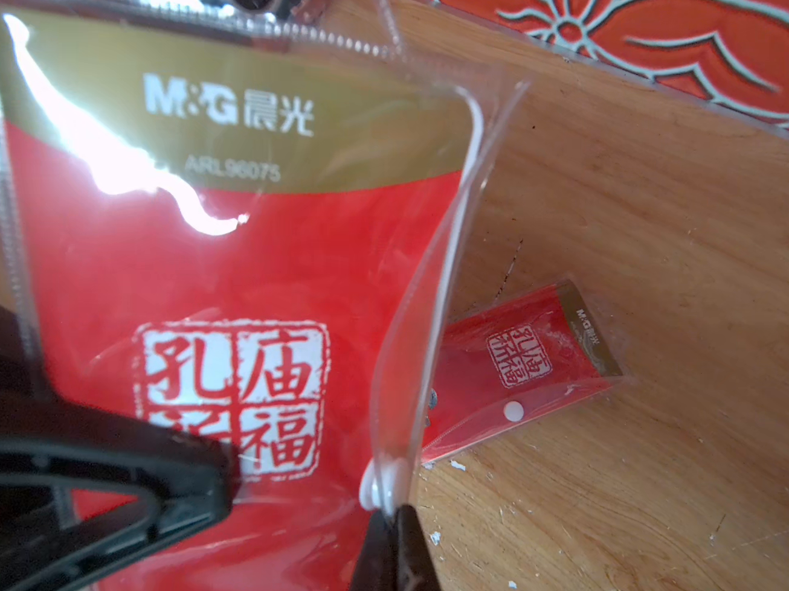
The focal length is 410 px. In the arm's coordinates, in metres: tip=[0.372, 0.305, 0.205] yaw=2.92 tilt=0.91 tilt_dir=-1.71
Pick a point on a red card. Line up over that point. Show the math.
Red card: at (215, 259)
Spot straight below the gripper: (428, 515)
Gap right in the image ≈ -0.031 m
Gap up in the image ≈ 0.044 m
Image right, in the arm's axes = (cos(yaw), sin(yaw)) = (cos(2.92), sin(2.92)) = (-0.976, 0.220)
Image up, in the arm's axes = (-sin(yaw), cos(yaw)) = (-0.220, -0.976)
Move = gap right × image right + gap up × image up = -0.031 × (-0.976, 0.220) + 0.044 × (-0.220, -0.976) = (0.021, -0.050) m
Target = tip + move = (0.372, 0.305) + (0.021, -0.050) = (0.393, 0.255) m
Distance to move = √(0.021² + (-0.050)²) = 0.054 m
Lined up before moving (within 0.02 m)? 0.054 ≥ 0.02, so no
